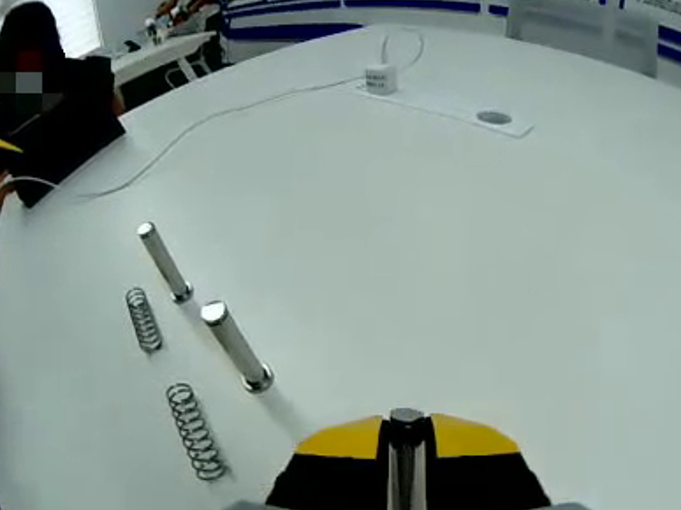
I need the actual distance from the surface at x=335, y=94 to the surface at x=416, y=102, not the on-screen one. Answer in cm. Number only.
13
Is distance camera to the surface at x=106, y=160 smaller than 90 cm? Reply YES or NO.
YES.
Is the distance from the camera to the surface at x=335, y=94 smaller than the distance from the camera to the surface at x=467, y=398? Reply YES or NO.
NO.
distance from camera to the surface at x=416, y=102 in cm? Number only.
44
Which is the closer of the two, the surface at x=416, y=266 or the surface at x=124, y=171?
surface at x=416, y=266
Tell me the distance between the surface at x=124, y=171 and the surface at x=467, y=398. Answer in cm. Number only.
48
